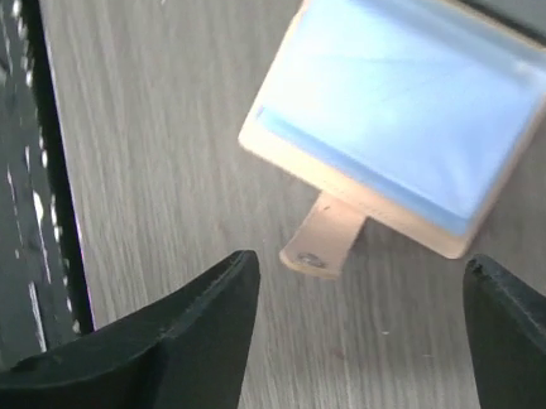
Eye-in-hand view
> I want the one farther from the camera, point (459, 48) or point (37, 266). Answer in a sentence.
Point (37, 266) is the more distant one.
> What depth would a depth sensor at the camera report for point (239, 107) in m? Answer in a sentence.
It's roughly 0.234m from the lens.
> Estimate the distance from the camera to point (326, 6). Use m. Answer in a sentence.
The camera is 0.210m from point (326, 6).
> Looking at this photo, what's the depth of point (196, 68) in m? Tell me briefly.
Close to 0.238m.
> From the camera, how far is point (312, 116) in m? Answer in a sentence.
It's about 0.214m away.
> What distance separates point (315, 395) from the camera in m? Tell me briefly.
Looks like 0.237m.
